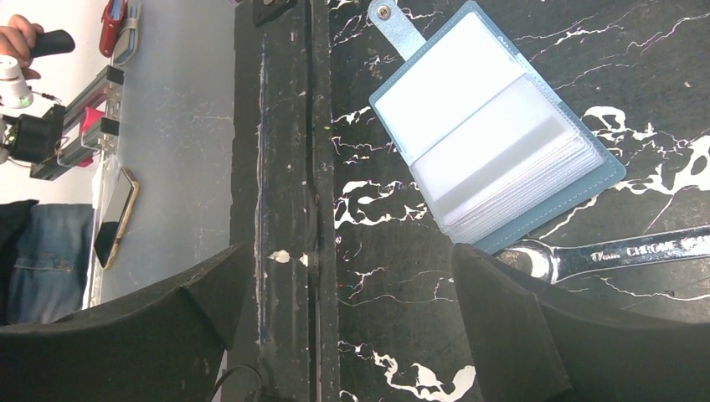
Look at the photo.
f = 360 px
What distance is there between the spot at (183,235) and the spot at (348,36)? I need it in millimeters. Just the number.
328

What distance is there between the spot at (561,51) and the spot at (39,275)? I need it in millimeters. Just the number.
1086

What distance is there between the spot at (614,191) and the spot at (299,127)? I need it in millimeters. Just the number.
275

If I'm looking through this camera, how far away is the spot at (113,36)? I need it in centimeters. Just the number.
70.2

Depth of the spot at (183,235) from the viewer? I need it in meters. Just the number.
0.479

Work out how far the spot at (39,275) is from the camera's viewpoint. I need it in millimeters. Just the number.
832

